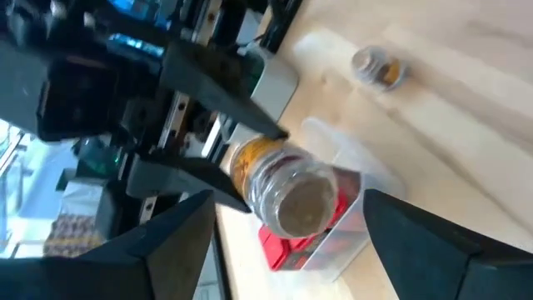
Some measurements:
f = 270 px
The straight-line distance between the gripper tips and the toppled jar at pixel (x=284, y=182) is 0.8 centimeters.
